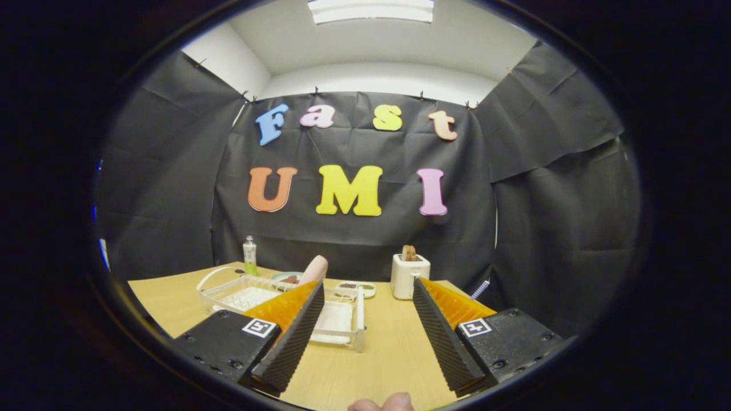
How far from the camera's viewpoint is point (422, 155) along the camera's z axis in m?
1.055

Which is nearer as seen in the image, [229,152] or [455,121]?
[229,152]

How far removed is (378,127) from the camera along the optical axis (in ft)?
3.484

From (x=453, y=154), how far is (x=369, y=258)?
34.44 inches

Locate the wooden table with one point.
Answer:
[388,349]

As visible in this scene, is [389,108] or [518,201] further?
[389,108]

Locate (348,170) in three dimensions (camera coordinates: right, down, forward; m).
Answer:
(-0.127, -0.255, 1.007)

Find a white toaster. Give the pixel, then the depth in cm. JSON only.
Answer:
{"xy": [406, 275], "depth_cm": 58.7}

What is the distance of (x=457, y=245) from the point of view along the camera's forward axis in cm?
97.0

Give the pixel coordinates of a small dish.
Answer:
(357, 287)

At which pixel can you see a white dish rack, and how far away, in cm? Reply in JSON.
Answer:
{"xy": [340, 319], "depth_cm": 40.7}

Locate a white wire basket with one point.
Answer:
(231, 288)

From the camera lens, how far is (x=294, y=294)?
111 millimetres

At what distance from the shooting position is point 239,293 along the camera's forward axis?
421mm

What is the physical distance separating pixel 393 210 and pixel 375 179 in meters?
0.221

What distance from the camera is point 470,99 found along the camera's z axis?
3.674ft

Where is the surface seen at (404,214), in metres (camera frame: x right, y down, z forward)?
(0.179, 0.030, 0.984)

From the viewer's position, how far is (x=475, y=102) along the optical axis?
1.112 meters

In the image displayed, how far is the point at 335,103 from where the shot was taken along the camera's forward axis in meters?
1.050

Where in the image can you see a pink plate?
(315,268)

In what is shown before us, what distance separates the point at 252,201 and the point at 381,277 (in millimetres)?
877

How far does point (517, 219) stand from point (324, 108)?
1.414m

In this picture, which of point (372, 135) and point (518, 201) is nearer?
point (518, 201)
